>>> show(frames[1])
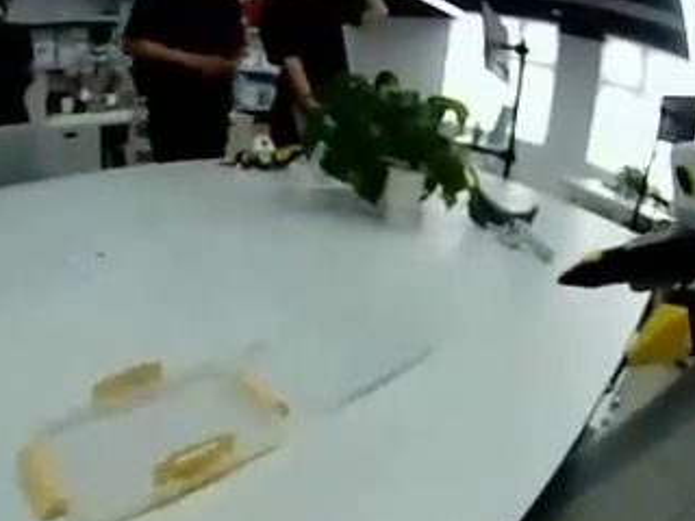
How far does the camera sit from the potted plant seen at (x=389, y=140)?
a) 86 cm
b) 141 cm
a
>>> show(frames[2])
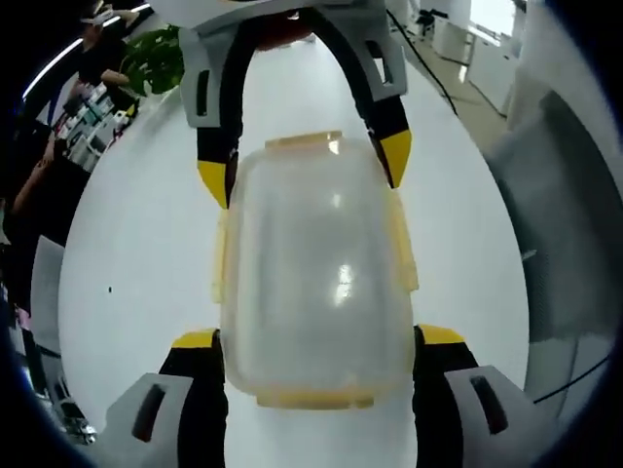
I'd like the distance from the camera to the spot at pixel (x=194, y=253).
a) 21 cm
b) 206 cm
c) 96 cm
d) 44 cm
a
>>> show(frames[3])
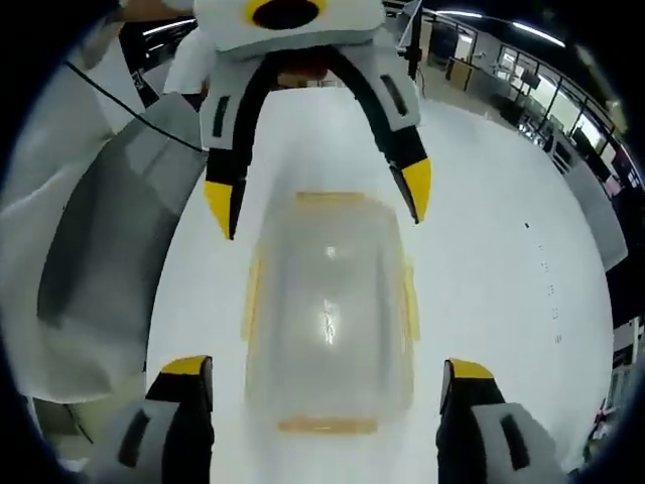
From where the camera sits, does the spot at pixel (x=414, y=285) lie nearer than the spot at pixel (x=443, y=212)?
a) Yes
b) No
a
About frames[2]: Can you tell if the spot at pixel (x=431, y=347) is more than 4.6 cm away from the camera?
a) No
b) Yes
b
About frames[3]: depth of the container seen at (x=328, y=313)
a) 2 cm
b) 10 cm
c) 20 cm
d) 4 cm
c
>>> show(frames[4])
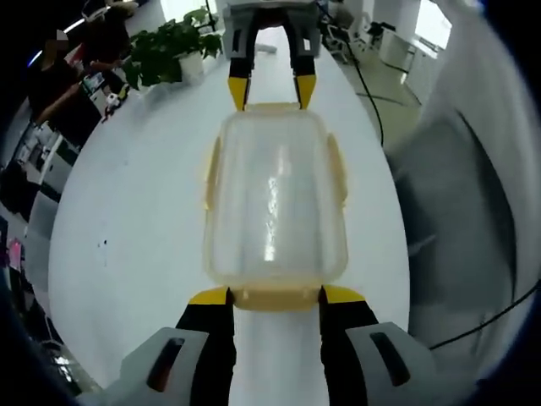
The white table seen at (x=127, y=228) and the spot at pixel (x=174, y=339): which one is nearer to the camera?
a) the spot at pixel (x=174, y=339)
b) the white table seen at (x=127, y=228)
a
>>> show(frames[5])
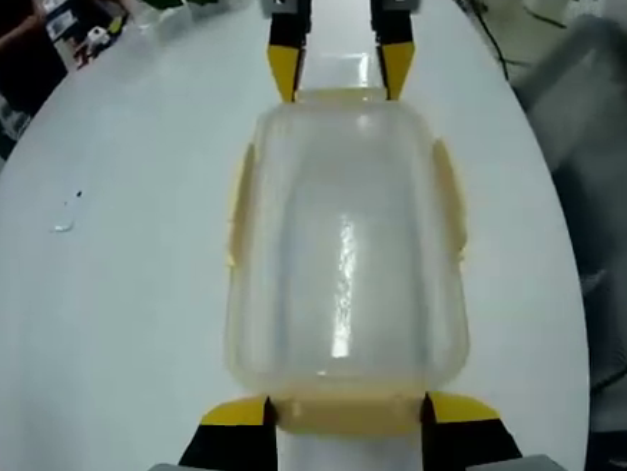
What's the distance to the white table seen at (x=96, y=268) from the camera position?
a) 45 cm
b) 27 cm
b
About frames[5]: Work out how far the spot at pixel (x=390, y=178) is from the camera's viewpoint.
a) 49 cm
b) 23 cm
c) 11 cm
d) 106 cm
b
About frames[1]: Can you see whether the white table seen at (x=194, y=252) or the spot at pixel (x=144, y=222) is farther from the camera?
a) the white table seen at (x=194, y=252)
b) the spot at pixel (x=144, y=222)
b
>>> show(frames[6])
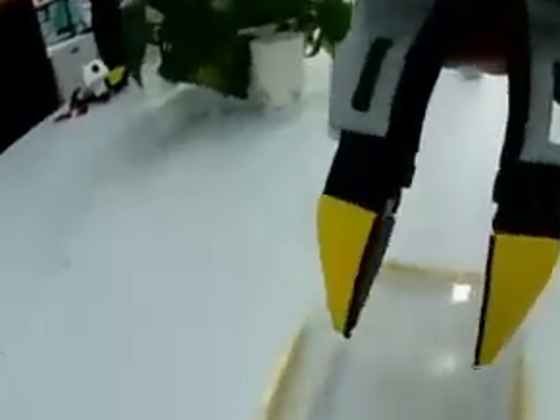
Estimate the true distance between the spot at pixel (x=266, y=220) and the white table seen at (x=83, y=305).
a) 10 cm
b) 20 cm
b
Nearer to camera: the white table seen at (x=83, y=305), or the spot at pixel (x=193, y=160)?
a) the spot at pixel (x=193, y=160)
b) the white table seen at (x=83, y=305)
b
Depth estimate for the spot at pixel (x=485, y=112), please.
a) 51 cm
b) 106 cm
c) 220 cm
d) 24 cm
a
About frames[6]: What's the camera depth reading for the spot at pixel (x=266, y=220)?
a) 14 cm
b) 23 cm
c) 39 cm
c
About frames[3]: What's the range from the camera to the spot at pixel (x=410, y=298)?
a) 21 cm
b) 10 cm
a
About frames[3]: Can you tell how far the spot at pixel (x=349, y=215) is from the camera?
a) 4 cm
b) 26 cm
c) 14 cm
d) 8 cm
b
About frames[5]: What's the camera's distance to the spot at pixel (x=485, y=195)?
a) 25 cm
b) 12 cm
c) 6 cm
a
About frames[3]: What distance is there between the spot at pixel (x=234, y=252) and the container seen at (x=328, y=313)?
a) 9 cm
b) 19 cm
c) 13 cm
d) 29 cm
c
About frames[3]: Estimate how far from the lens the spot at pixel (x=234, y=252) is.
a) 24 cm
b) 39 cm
a
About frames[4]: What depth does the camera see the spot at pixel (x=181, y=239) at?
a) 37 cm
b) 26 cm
b
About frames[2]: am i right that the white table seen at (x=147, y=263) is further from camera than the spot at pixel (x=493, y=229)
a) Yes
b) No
a
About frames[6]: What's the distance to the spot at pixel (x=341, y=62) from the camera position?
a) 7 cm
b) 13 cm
b
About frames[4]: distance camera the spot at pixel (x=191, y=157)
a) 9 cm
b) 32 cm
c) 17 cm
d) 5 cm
b
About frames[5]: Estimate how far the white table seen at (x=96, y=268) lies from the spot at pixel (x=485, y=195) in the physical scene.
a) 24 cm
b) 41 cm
b
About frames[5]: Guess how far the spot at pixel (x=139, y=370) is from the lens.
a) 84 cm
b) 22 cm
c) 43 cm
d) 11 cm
b
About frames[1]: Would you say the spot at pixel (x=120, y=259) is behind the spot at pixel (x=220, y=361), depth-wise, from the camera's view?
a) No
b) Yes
b
